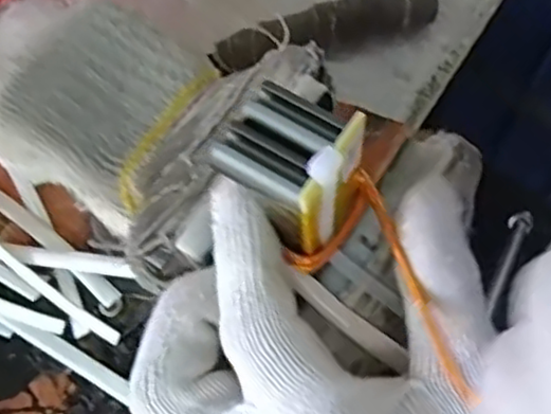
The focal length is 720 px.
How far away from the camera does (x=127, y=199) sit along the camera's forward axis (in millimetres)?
287

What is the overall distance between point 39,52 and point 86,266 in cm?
11.3

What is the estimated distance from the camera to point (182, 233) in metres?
0.255

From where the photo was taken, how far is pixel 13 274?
0.373 meters

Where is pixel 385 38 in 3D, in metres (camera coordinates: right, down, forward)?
(0.065, -0.099, 0.417)

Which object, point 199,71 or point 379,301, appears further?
point 199,71

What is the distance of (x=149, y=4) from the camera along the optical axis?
44.1 centimetres

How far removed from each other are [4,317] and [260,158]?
223 millimetres

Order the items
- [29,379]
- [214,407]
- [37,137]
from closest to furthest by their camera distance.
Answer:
[214,407], [37,137], [29,379]

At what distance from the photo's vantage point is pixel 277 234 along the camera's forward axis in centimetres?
22.0

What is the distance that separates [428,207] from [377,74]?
8.29 inches

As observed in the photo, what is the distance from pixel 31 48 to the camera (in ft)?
1.006

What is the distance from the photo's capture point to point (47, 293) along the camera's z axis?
369mm

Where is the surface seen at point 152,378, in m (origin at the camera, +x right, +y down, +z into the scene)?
(-0.036, 0.052, 0.224)

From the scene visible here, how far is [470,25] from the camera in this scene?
1.409 ft

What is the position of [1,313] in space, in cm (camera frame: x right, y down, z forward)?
(-13.3, 5.2, 37.2)

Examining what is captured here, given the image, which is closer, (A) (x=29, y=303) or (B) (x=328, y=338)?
(B) (x=328, y=338)

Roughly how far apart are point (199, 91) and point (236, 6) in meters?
0.166

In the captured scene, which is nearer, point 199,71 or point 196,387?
point 196,387

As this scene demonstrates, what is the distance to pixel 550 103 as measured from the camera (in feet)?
3.140

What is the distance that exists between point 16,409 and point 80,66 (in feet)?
0.565

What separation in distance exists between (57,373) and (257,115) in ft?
0.706

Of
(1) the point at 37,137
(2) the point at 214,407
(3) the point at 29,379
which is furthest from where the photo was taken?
(3) the point at 29,379
